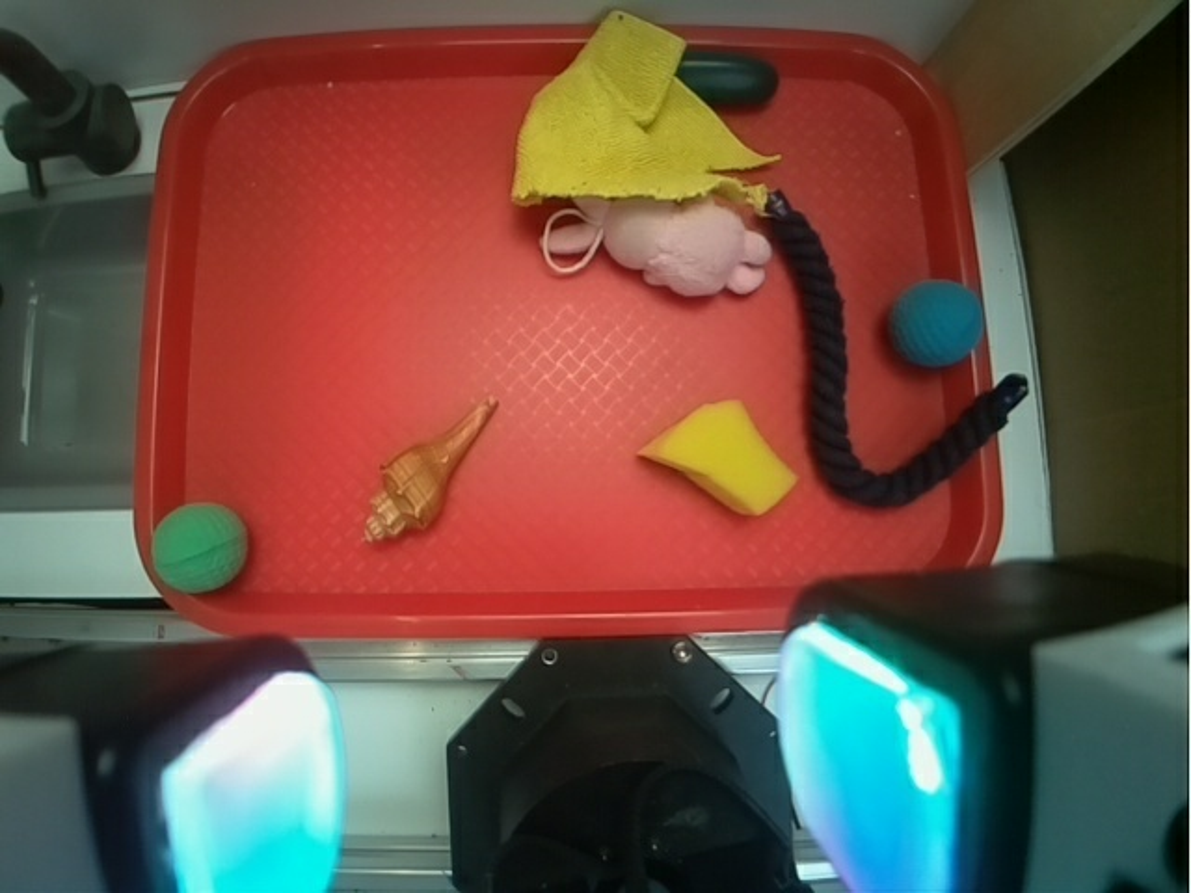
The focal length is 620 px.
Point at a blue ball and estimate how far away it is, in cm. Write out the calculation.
Pixel: (931, 320)
Edges: (890, 323), (983, 323)
Size in pixels = 983 - 890 = 93 px
Actual size ≈ 4.2 cm
Distance from the camera = focal length × actual size / size in pixels = 620 × 4.2 / 93 = 28.0 cm
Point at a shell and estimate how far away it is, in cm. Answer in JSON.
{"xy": [427, 473], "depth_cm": 27.8}
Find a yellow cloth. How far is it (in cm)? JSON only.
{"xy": [622, 123], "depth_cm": 28.0}
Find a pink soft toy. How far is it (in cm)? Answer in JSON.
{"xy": [689, 248], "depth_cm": 27.7}
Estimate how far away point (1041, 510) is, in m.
0.30
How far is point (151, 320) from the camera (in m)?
0.28
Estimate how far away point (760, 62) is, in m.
0.30
